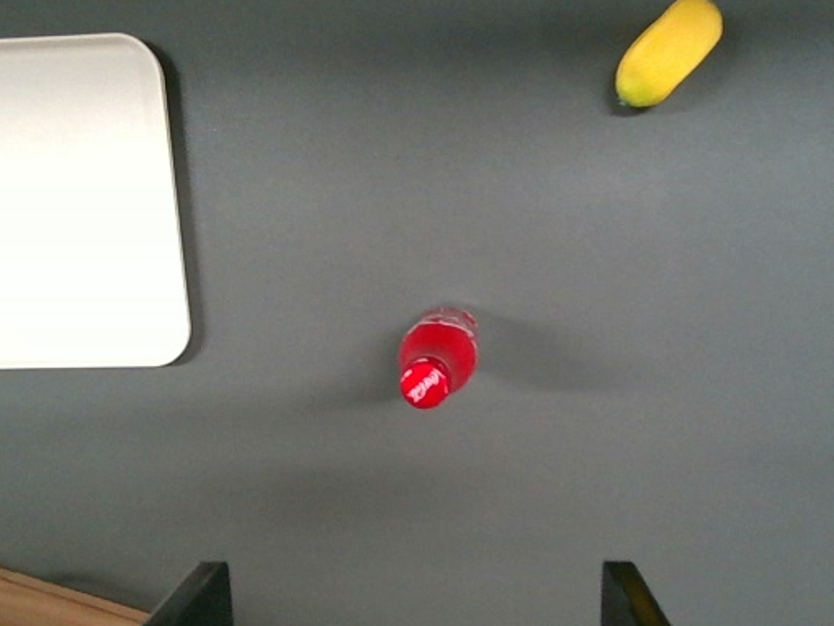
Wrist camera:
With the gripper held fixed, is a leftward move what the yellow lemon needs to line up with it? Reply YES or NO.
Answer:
YES
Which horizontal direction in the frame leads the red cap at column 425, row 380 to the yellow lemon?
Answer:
right
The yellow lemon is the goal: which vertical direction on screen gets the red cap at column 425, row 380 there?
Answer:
up
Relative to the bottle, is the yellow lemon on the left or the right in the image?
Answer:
right
